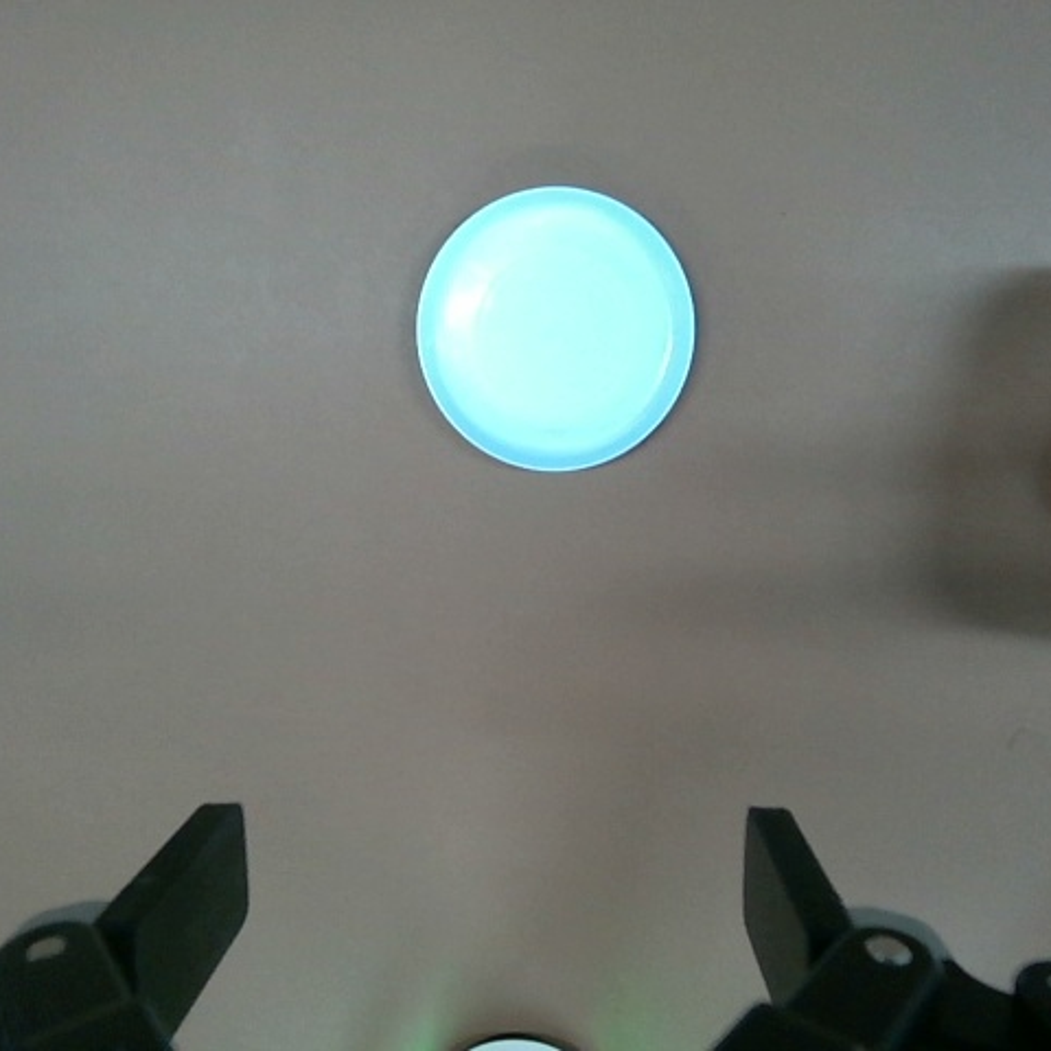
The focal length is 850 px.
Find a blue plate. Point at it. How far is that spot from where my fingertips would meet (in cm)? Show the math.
Where the fingertips would meet: at (494, 855), depth ≈ 16.4 cm
Blue plate: at (557, 318), depth ≈ 57.6 cm
Forward = object depth − fingertip depth = 57.6 − 16.4 = 41.2 cm
Right of the fingertips ≈ 1.7 cm
Down from the fingertips ≈ -20.9 cm
Straight-line distance = √(forward² + right² + down²) = √(41.2² + 1.7² + (-20.9)²) = 46.2 cm
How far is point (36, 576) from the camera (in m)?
0.631
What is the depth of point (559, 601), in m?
0.623
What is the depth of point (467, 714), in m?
0.643
